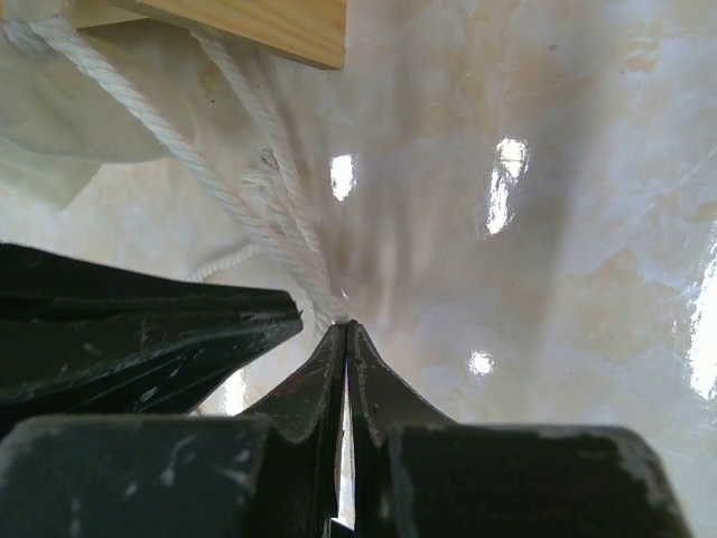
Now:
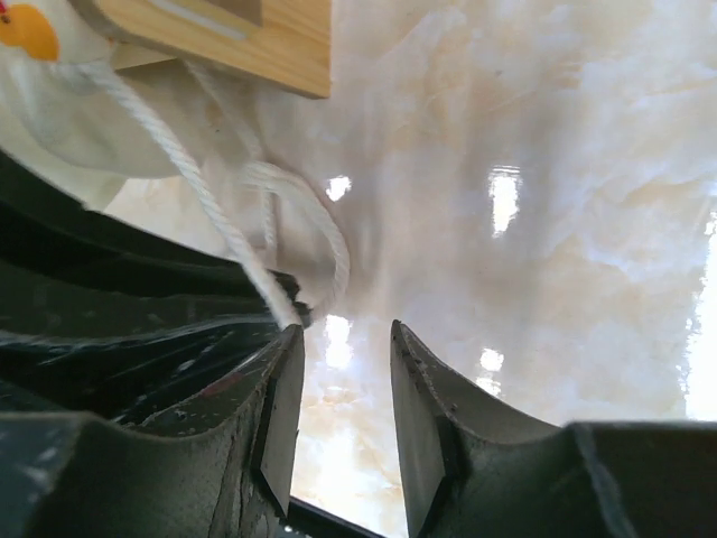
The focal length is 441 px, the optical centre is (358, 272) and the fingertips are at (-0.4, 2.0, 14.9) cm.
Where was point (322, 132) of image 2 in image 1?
[333, 109]
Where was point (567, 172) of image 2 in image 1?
[628, 174]
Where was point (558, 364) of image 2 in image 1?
[595, 391]
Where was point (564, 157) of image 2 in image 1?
[626, 156]
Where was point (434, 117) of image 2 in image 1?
[468, 98]
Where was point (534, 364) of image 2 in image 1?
[567, 389]
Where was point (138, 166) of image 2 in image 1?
[115, 148]
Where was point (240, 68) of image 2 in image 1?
[235, 33]
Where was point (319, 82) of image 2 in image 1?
[332, 50]
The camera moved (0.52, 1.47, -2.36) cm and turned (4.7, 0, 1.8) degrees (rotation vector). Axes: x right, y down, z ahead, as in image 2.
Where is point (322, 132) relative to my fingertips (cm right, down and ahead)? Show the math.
In image 1: (333, 109)
Lens distortion: small
Corrected for the turn = (333, 109) rotated by (-4.7, 0, -1.8) degrees = (329, 150)
Disparity in y = 150 - 132 = 18 px
Pixels from centre = 150 - 272 = -122 px
Depth = (focal length × move down - pixels from centre × move ahead) / disparity = (441 × 1.47 - (-122) × (-2.36)) / 18 = (648.27 - 287.92) / 18 = 360.35 / 18 = 20.0 cm
Right of the camera = (x - centre x) × depth / focal length = (322 - 358) × 20.0 / 441 = -1.6 cm
Down from the camera = (y - centre y) × depth / focal length = (132 - 272) × 20.0 / 441 = -6.3 cm
From the fingertips = (right, down, depth) - fingertips = (-1.6, -6.3, 20.0) - (-0.4, 2.0, 14.9) = (-1.2, -8.3, 5.1) cm
If I closed now, would that point be between the fingertips? no
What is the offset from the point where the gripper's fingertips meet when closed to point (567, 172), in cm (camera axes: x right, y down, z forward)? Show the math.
In image 1: (628, 174)
Lens distortion: small
Corrected for the turn = (628, 174) rotated by (-4.7, 0, -1.8) degrees = (621, 203)
Disparity in x = 621 - 567 = 54 px
Pixels from centre = 621 - 358 = 263 px
Depth = (focal length × move right - pixels from centre × move ahead) / disparity = (441 × 0.52 - 263 × (-2.36)) / 54 = (229.32 - (-620.68)) / 54 = 850 / 54 = 15.7 cm
Right of the camera = (x - centre x) × depth / focal length = (567 - 358) × 15.7 / 441 = 7.4 cm
Down from the camera = (y - centre y) × depth / focal length = (172 - 272) × 15.7 / 441 = -3.6 cm
From the fingertips = (right, down, depth) - fingertips = (7.4, -3.6, 15.7) - (-0.4, 2.0, 14.9) = (7.8, -5.6, 0.8) cm
If I closed now, would that point be between the fingertips? no
